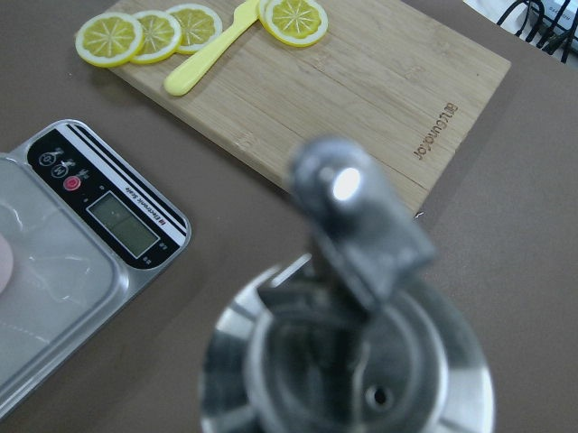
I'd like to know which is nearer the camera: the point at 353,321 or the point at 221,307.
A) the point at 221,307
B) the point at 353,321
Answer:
B) the point at 353,321
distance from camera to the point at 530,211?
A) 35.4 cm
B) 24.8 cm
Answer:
A) 35.4 cm
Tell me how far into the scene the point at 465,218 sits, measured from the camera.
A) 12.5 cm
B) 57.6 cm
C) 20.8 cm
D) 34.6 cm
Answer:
D) 34.6 cm
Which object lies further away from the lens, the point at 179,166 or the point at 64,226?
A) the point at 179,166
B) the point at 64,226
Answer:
A) the point at 179,166
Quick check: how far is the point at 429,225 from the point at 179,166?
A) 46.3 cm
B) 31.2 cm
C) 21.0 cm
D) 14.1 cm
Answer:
C) 21.0 cm
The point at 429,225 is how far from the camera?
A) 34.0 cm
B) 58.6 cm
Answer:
A) 34.0 cm
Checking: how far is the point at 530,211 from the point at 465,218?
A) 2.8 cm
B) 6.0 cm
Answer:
B) 6.0 cm
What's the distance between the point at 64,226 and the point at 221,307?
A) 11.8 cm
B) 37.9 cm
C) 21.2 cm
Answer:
A) 11.8 cm
